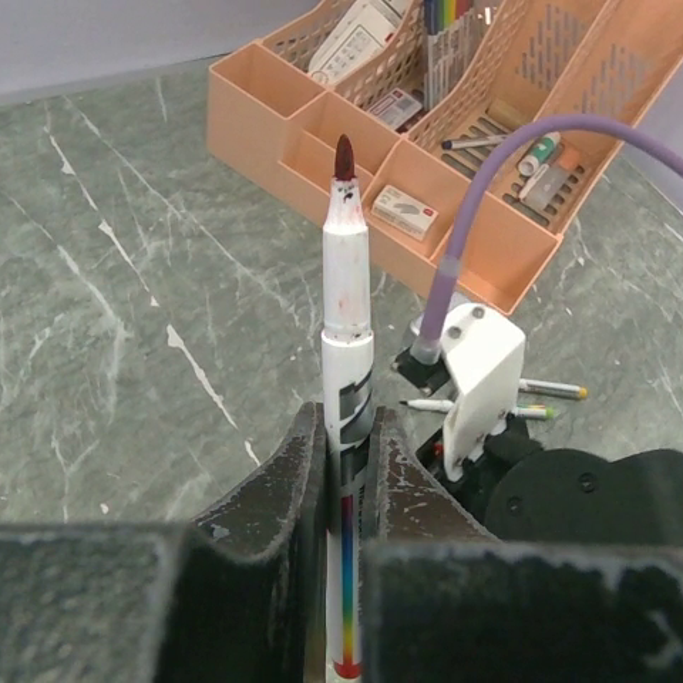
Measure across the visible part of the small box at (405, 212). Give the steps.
Actual size: about 5.5 cm
Endpoints: (377, 196), (430, 227)
Size in the image = sqrt((430 - 377)^2 + (227 - 196)^2) = 61 px
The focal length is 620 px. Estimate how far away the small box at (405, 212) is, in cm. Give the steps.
Depth = focal length * actual size / size in the image = 620 * 5.5 / 61 = 55.9 cm
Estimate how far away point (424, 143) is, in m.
0.613
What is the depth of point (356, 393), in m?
0.118
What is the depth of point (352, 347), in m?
0.113
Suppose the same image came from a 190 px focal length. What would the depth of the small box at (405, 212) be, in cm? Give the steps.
Depth = focal length * actual size / size in the image = 190 * 5.5 / 61 = 17.1 cm
